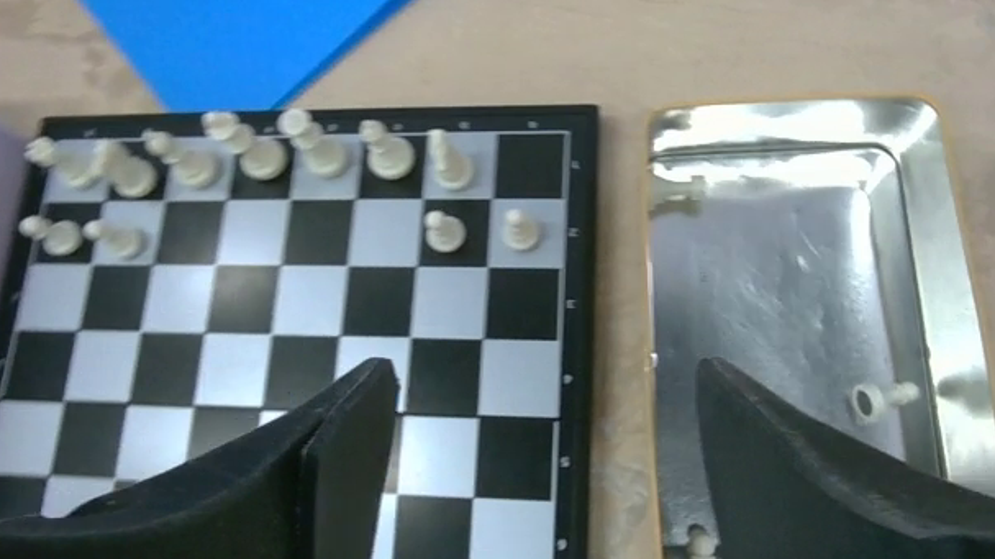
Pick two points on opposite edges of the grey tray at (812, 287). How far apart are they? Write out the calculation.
Real span ≈ 12.3 cm
Edge pixels: (652, 359), (979, 332)
Span in the image = √((979 - 652)² + (359 - 332)²) = 328 px
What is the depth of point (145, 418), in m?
0.309
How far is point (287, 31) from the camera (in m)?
0.363
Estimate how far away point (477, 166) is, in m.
0.321
